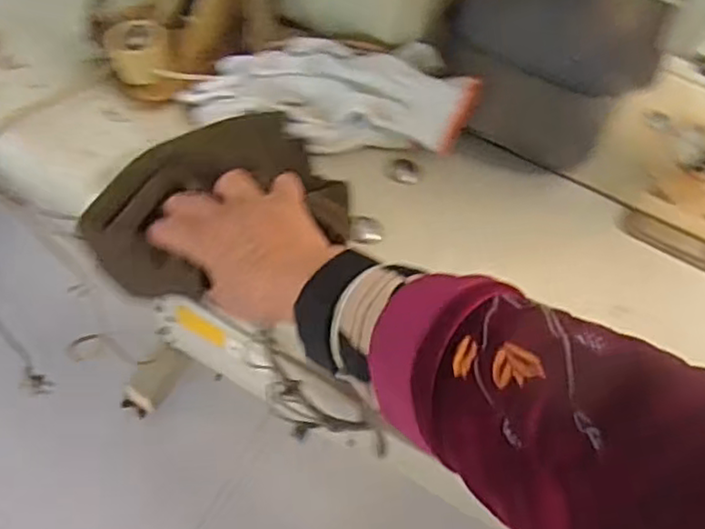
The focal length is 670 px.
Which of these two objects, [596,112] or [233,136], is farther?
[596,112]

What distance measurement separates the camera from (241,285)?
0.38 m

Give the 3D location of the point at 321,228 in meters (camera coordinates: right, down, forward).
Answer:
(-0.020, -0.022, 0.417)

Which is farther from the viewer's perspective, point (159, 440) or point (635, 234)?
point (159, 440)

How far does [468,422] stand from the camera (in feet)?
0.88

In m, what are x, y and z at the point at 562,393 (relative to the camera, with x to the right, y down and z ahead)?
(0.074, 0.045, 0.234)

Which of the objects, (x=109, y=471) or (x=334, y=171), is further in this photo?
(x=109, y=471)

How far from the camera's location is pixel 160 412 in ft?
3.80

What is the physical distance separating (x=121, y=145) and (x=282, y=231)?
189 mm

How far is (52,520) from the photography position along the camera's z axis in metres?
1.14

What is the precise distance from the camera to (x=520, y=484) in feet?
0.81

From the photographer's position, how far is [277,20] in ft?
1.92

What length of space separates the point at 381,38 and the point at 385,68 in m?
0.05

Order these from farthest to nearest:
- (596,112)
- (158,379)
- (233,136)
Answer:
(158,379) > (596,112) > (233,136)

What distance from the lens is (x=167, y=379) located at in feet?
3.57

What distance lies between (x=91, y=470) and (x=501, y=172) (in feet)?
3.10

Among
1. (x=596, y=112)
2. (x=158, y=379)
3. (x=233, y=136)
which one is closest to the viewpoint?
(x=233, y=136)

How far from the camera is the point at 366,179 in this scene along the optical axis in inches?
20.34

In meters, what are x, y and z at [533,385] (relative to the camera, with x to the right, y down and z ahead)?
(0.066, 0.044, 0.242)

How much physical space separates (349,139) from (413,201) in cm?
7.1

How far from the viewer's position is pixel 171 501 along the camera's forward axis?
1.15 m

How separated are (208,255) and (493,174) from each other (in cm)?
25.0

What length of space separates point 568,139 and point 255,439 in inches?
30.98
